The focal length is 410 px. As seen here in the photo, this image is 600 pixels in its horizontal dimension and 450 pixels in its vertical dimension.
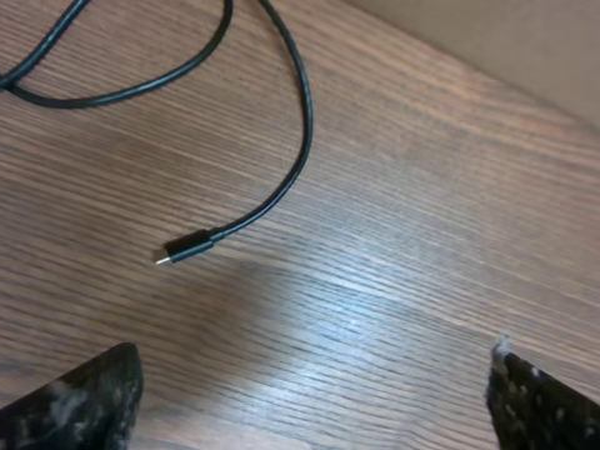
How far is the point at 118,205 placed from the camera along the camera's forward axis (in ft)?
0.727

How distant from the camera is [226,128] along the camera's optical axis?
0.236 m

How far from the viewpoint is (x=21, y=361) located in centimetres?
20.6

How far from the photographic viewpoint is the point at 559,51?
23.0cm

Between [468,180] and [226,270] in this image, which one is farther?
[468,180]

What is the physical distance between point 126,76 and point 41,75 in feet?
0.138

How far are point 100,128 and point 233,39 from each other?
0.091m

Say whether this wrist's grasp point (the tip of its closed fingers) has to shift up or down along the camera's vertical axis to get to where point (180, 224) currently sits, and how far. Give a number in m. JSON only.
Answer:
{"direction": "up", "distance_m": 0.034}

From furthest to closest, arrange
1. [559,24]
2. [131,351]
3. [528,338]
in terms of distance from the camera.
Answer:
[528,338]
[559,24]
[131,351]

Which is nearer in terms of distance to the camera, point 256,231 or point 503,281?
point 256,231

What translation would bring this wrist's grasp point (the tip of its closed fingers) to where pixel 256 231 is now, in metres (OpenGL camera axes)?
(-0.028, 0.030, -0.138)

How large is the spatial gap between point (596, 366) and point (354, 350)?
6.88 inches

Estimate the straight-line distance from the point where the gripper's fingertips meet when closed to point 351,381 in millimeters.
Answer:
152

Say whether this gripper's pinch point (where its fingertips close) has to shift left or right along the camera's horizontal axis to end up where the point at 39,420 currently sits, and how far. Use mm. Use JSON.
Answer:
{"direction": "left", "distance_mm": 44}

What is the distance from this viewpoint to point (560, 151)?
27.6cm

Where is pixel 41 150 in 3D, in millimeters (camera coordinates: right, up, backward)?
(-135, 39, -218)

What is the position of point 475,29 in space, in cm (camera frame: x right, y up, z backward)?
(10.6, 11.8, -23.7)

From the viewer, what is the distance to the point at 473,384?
0.810ft

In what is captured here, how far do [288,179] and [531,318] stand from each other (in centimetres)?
18.4

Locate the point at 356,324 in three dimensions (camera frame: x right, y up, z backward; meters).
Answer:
(0.034, -0.059, -0.238)

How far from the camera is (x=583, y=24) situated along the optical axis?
8.16 inches

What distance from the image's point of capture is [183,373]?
8.61 inches

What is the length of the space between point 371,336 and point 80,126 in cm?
20.0

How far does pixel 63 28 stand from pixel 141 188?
3.77 inches

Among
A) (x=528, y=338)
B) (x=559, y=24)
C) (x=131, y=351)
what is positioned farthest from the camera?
(x=528, y=338)

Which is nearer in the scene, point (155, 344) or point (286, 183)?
point (155, 344)

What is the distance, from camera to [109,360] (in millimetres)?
84
